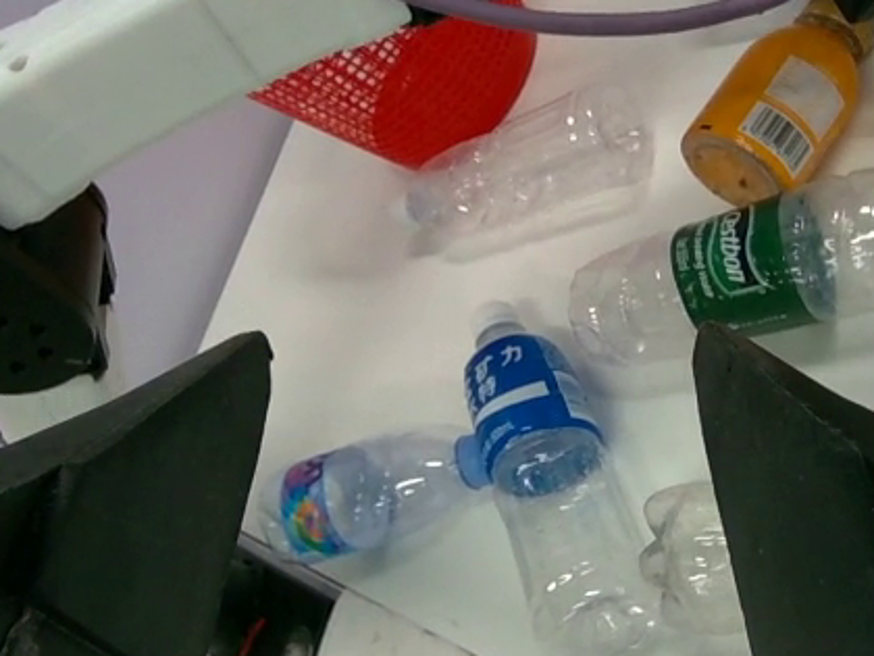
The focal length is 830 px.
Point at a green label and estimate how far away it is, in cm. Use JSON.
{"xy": [729, 263], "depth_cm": 37.2}
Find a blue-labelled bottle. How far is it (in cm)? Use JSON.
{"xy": [562, 507], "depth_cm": 43.0}
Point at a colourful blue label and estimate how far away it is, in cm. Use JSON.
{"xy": [521, 388], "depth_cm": 43.2}
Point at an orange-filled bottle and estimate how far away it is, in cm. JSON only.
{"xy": [785, 103], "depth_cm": 39.3}
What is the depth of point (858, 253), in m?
0.350
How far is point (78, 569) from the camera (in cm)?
8.3
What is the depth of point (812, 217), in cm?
35.9
